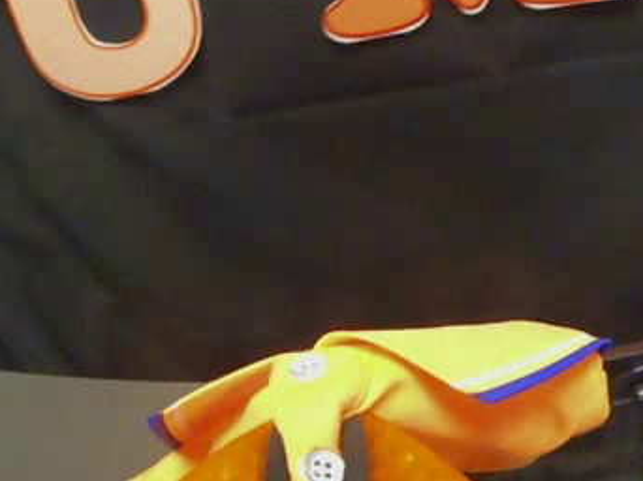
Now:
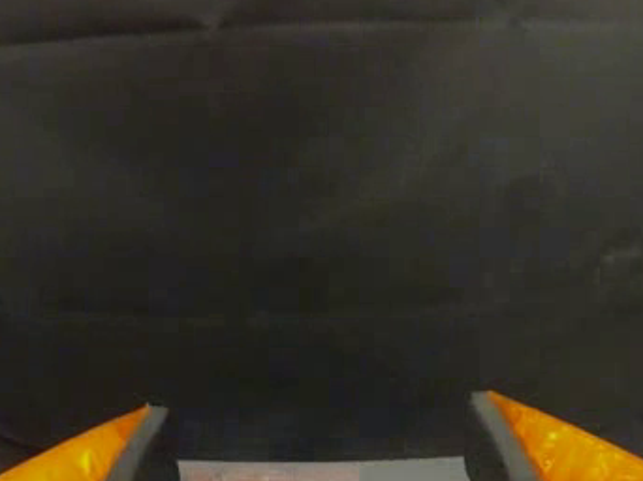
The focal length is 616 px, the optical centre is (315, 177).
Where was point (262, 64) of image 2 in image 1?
[548, 100]
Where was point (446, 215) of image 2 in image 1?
out of view
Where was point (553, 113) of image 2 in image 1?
out of view
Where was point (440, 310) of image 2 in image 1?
out of view
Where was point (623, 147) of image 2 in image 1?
out of view
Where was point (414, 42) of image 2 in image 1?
out of view
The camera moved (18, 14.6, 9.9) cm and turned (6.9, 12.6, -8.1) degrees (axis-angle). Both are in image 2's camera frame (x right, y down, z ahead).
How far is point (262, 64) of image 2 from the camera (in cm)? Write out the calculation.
In image 1: (548, 100)
Lens distortion: too large to triangulate
Depth: about 63.6 cm
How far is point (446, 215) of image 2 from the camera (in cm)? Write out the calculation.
In image 1: out of view, so can't triangulate
Depth: about 69.7 cm
